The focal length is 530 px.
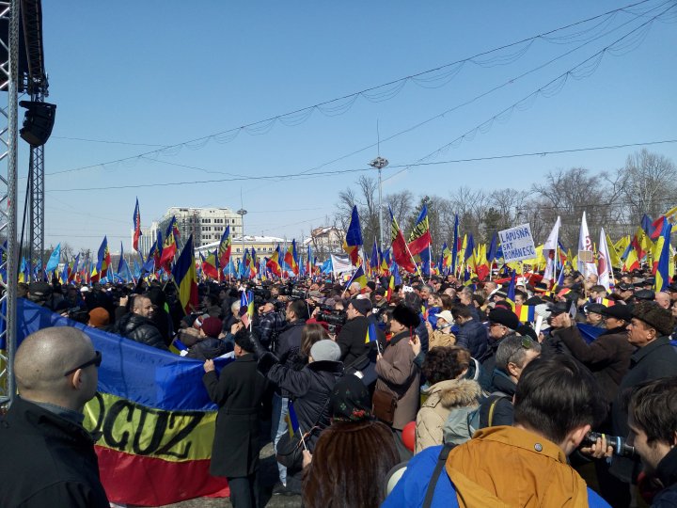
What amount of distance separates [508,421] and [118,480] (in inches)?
156

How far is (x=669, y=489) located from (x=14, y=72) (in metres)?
6.41

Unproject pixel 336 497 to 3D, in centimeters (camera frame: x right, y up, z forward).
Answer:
(-1, -119, 260)

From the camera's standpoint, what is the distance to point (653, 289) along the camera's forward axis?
1159 centimetres

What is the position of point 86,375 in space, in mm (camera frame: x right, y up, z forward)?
(-1039, -503, 2193)

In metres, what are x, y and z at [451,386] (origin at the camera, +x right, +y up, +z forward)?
(0.80, -0.94, 3.77)

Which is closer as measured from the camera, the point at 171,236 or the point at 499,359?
the point at 499,359

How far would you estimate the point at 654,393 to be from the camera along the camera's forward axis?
7.36 ft

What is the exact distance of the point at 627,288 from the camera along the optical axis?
13.4 metres

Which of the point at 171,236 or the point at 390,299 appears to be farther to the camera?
the point at 171,236

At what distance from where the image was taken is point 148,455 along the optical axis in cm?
537

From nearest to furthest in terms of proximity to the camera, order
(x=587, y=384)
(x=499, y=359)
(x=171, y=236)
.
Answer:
(x=587, y=384), (x=499, y=359), (x=171, y=236)

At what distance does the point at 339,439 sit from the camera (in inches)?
108

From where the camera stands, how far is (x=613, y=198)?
181 feet

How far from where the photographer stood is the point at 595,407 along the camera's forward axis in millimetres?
2010

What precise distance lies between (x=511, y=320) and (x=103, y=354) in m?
4.42

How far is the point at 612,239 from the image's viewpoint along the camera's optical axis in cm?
5666

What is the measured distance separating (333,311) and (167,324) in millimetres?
3416

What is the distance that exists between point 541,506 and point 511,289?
404 inches

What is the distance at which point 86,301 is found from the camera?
1264 cm

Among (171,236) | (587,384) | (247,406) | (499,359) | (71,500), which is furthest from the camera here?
(171,236)

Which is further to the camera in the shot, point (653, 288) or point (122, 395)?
point (653, 288)

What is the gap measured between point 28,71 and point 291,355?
1323cm
